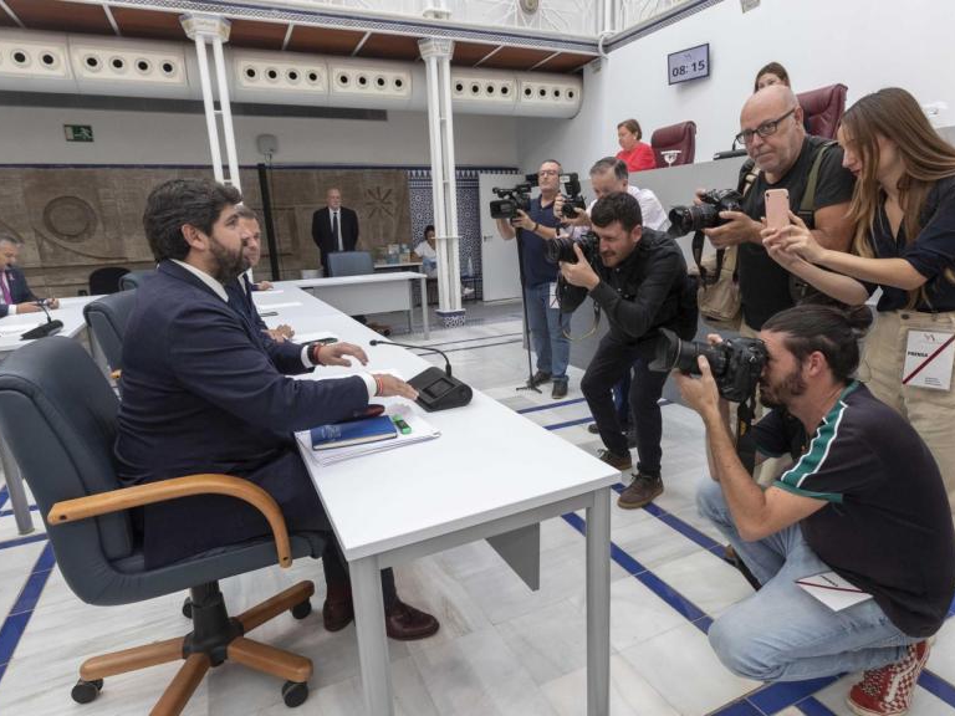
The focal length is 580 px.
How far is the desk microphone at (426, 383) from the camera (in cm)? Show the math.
Edges: (370, 341), (470, 402)
True size across the line of sight ≈ 33.6 cm
Size in the image = √((470 - 370)² + (402 - 341)²) = 117 px
Depth = focal length × true size / size in the image = 580 × 33.6 / 117 = 166.6 cm
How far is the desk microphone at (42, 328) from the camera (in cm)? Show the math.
Edges: (57, 299), (21, 339)
True size across the line of sight ≈ 28.5 cm
Size in the image = √((57 - 21)² + (339 - 299)²) = 54 px
Depth = focal length × true size / size in the image = 580 × 28.5 / 54 = 306.1 cm
